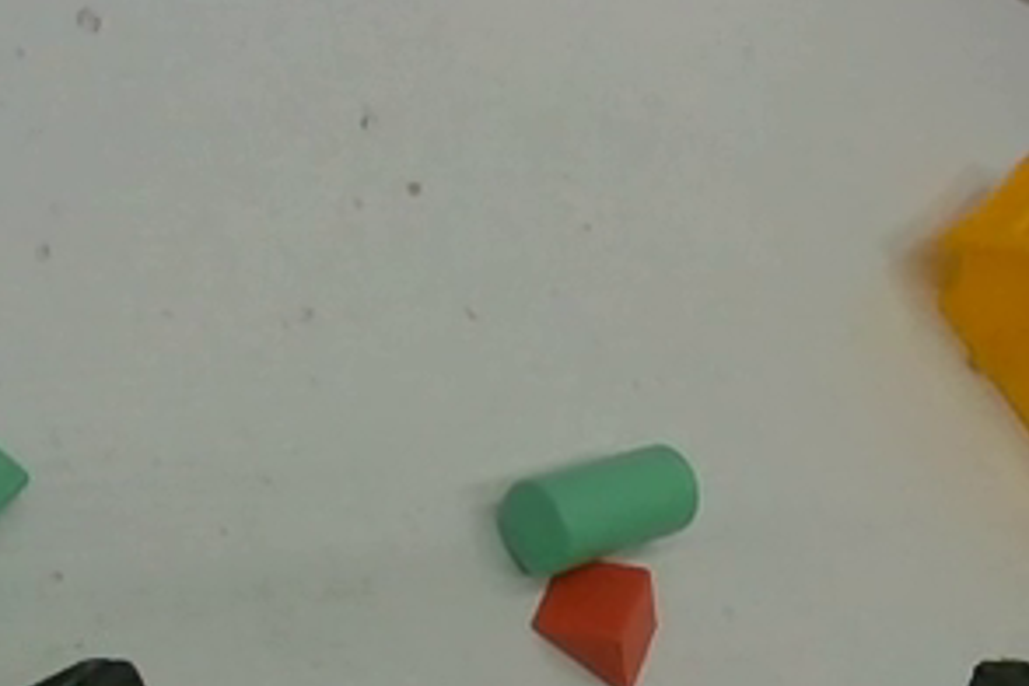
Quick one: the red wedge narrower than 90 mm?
Yes.
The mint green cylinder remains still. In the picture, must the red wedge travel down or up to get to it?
up
